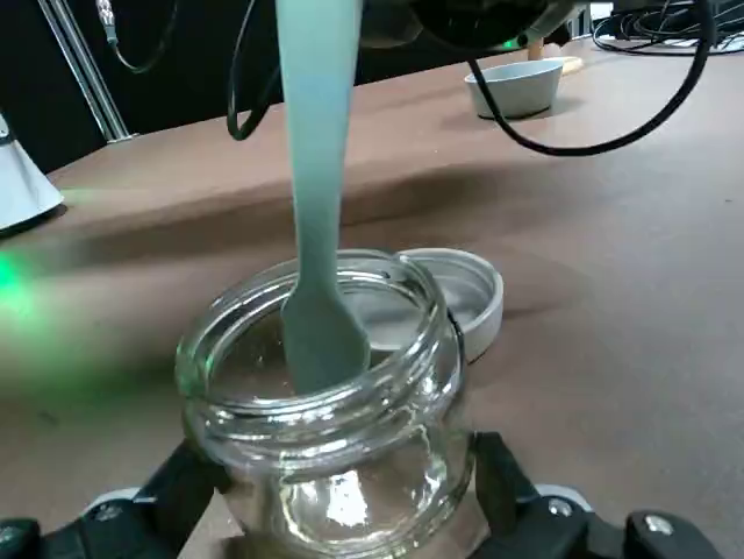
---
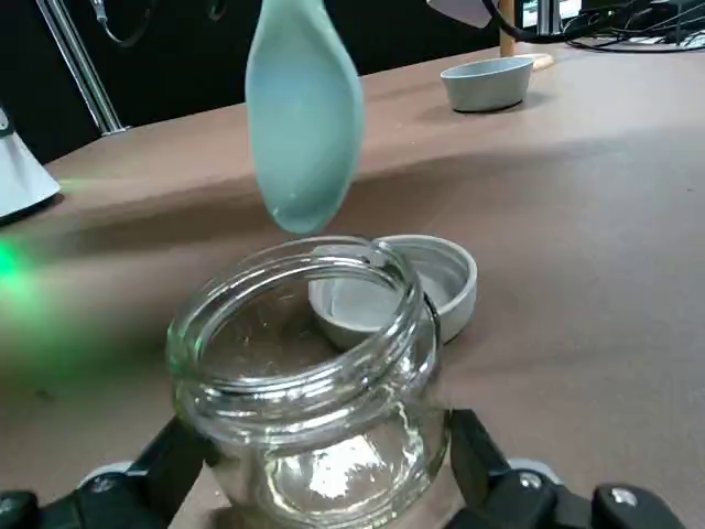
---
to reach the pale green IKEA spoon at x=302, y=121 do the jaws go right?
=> Nope.
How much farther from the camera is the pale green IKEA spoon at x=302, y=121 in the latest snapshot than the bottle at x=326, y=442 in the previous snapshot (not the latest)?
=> 10.5 centimetres.
